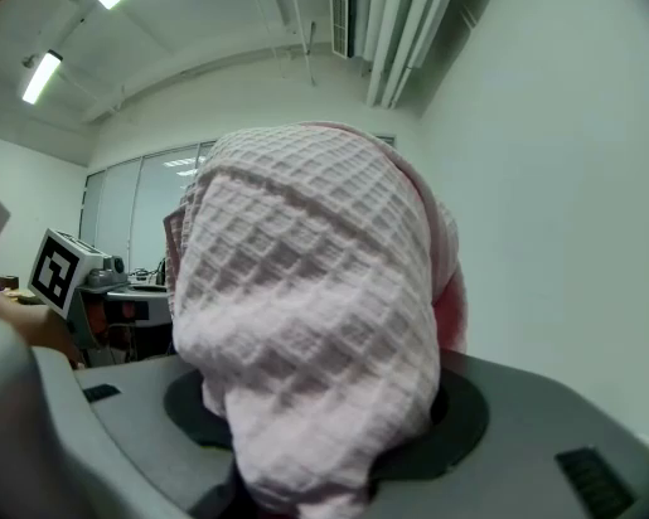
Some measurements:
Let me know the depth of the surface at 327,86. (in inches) 62 in
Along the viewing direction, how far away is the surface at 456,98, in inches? 35 in
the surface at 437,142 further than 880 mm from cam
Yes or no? yes
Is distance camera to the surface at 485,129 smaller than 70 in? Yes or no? yes
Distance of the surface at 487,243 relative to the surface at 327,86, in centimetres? 212 cm
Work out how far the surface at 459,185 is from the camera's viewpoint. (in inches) 41 in
